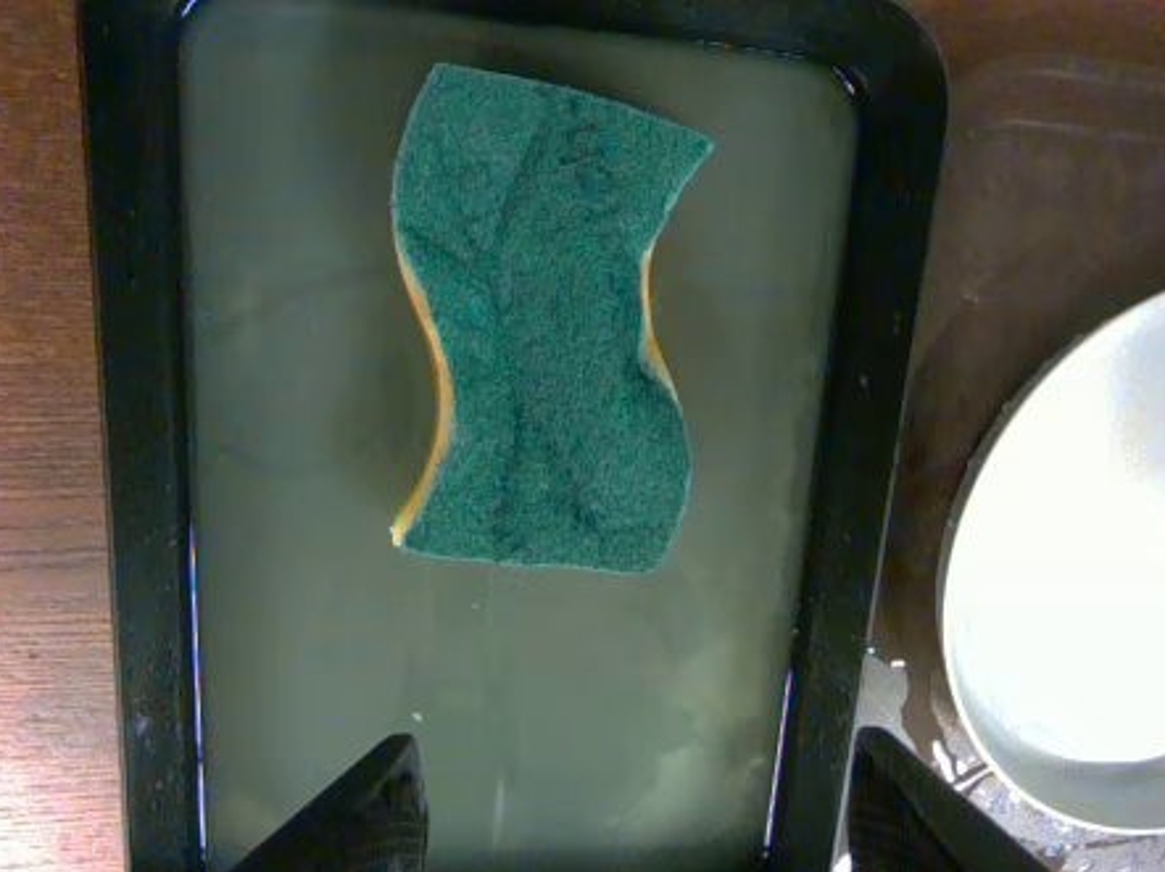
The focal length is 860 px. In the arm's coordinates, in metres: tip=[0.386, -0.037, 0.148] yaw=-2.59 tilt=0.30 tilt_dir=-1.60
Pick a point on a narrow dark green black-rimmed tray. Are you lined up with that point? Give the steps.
Narrow dark green black-rimmed tray: at (143, 530)
Going straight down, the gripper lands at: (554, 507)
Error right in the image ≈ -0.098 m
Error up in the image ≈ -0.004 m
Image right, in the arm's axes = (cos(yaw), sin(yaw)) = (cos(-2.59), sin(-2.59)) = (-0.852, -0.524)
Image up, in the arm's axes = (-sin(yaw), cos(yaw)) = (0.524, -0.852)
Move = error right × image right + error up × image up = -0.098 × (-0.852, -0.524) + (-0.004) × (0.524, -0.852) = (0.081, 0.055) m
Target = tip + move = (0.386, -0.037) + (0.081, 0.055) = (0.467, 0.018) m
Distance to move = √(0.081² + 0.055²) = 0.098 m
Lined up (within 0.02 m)? 0.098 ≥ 0.02, so no
